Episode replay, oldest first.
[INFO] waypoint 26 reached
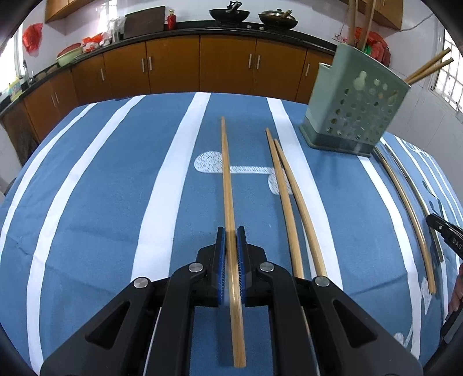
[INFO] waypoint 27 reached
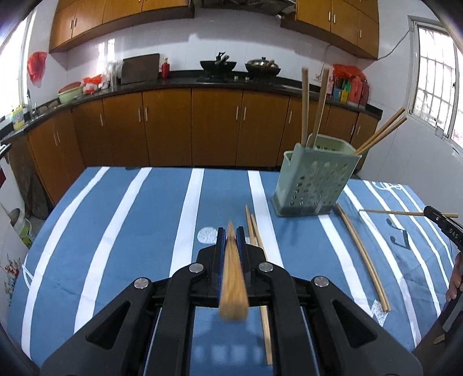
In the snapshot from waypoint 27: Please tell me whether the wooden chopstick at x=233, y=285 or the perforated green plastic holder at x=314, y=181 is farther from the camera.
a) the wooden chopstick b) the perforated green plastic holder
b

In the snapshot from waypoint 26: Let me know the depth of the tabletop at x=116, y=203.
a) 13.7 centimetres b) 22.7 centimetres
a

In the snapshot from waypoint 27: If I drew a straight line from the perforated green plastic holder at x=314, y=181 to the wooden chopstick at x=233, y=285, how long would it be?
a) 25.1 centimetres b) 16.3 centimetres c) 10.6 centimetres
a

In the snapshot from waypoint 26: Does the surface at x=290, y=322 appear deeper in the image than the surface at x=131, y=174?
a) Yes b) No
b

